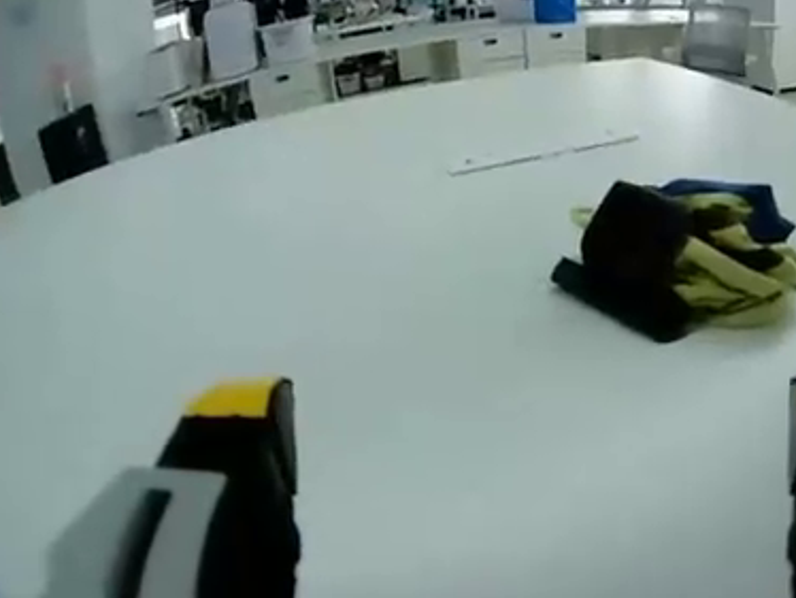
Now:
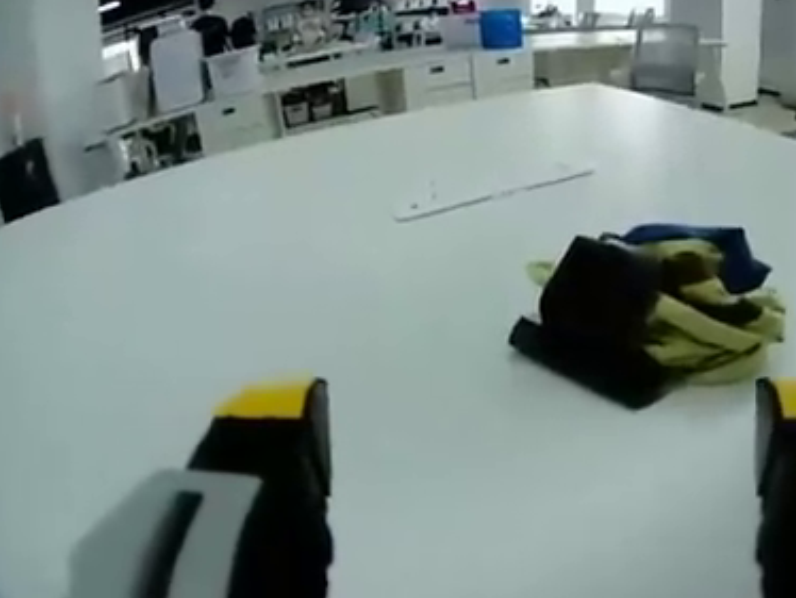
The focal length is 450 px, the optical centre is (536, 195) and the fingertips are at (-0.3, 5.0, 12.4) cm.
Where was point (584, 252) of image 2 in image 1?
[622, 196]
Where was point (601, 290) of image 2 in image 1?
[636, 234]
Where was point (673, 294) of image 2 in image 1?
[702, 238]
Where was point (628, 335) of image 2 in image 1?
[660, 276]
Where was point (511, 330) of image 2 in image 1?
[553, 270]
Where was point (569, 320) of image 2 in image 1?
[606, 261]
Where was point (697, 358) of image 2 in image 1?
[722, 301]
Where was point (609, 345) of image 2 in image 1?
[642, 285]
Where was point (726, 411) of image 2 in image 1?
[748, 353]
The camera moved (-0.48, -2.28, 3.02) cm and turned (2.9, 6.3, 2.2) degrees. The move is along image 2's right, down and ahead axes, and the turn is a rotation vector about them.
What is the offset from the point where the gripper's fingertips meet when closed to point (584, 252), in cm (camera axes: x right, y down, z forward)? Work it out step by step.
Match in image 1: (622, 196)
Lens distortion: small
With the camera's turn undone = (622, 196) rotated by (-2.9, -6.3, -2.2) degrees = (572, 216)
Disparity in y = 216 - 252 = -36 px
Pixels from centre = 216 - 195 = 21 px
Depth = (focal length · move down - pixels from centre · move ahead) / disparity = (450 · (-2.28) - 21 · 3.02) / (-36) = (-1026 - 63.42) / (-36) = -1089.42 / (-36) = 30.3 cm
Right of the camera = (x - centre x) · depth / focal length = (584 - 536) · 30.3 / 450 = 3.2 cm
Down from the camera = (y - centre y) · depth / focal length = (252 - 195) · 30.3 / 450 = 3.8 cm
From the fingertips = (right, down, depth) - fingertips = (3.2, 3.8, 30.3) - (-0.3, 5.0, 12.4) = (3.5, -1.2, 17.9) cm
Would closing now pinch that exact spot? no
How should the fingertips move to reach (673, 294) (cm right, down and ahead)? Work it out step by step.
Match in image 1: (702, 238)
Lens distortion: small
With the camera's turn undone = (702, 238) rotated by (-2.9, -6.3, -2.2) degrees = (650, 254)
Disparity in y = 254 - 294 = -40 px
Pixels from centre = 254 - 195 = 59 px
Depth = (focal length · move down - pixels from centre · move ahead) / disparity = (450 · (-2.28) - 59 · 3.02) / (-40) = (-1026 - 178.18) / (-40) = -1204.18 / (-40) = 30.1 cm
Right of the camera ≈ 9.7 cm
Down from the camera ≈ 7.0 cm
From the fingertips = (right, down, depth) - fingertips = (9.7, 7.0, 30.1) - (-0.3, 5.0, 12.4) = (10.0, 2.0, 17.7) cm
Would closing now pinch that exact spot? no
